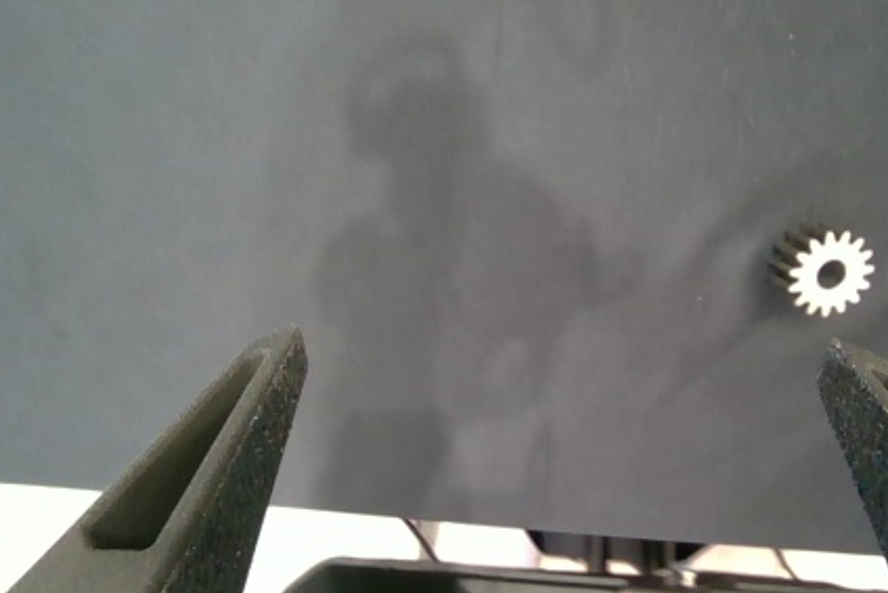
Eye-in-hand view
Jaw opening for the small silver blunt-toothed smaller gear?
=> 0.047 m.
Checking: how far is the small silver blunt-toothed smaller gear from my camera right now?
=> 0.334 m.
